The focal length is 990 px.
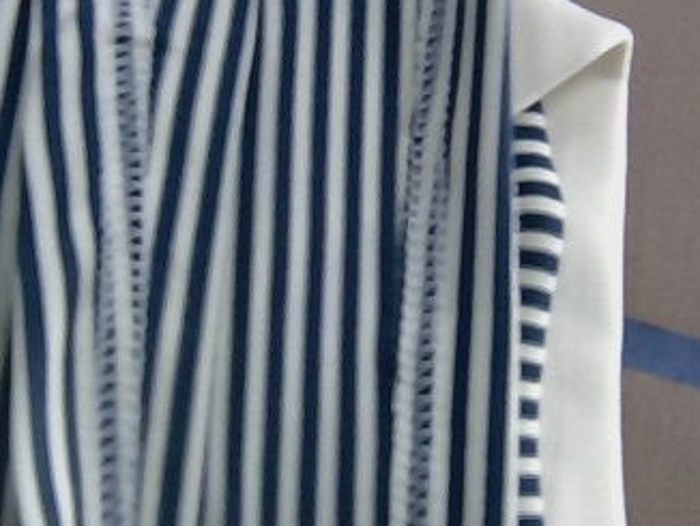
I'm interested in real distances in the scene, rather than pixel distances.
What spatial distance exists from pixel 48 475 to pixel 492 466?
6.9 cm

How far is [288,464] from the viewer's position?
0.153 meters

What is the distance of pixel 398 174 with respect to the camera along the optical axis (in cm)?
17.0

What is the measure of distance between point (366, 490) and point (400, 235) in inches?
1.67

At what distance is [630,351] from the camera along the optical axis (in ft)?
0.645

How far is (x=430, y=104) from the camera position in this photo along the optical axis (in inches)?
6.77

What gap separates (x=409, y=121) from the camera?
0.173 meters

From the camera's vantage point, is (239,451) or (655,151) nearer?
(239,451)

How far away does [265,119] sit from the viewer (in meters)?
0.166

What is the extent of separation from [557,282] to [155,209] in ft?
0.238

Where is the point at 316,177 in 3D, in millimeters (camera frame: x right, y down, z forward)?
(-6, -14, 165)

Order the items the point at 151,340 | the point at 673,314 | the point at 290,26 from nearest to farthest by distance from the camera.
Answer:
the point at 151,340
the point at 290,26
the point at 673,314

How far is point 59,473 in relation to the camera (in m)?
0.141

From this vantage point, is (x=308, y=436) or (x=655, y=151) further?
(x=655, y=151)

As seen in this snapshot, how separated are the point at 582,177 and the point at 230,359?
7.6 cm

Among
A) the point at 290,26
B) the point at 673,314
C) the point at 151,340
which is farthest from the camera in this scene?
the point at 673,314

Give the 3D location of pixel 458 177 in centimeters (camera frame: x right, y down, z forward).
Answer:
(1.8, -1.5, 16.9)

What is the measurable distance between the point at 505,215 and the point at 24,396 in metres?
0.083

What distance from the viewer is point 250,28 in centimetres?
16.9

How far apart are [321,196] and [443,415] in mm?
41

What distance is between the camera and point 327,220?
0.164 metres

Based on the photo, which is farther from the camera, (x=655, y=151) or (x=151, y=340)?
(x=655, y=151)

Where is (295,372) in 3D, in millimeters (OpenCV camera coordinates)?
(-9, 17, 156)
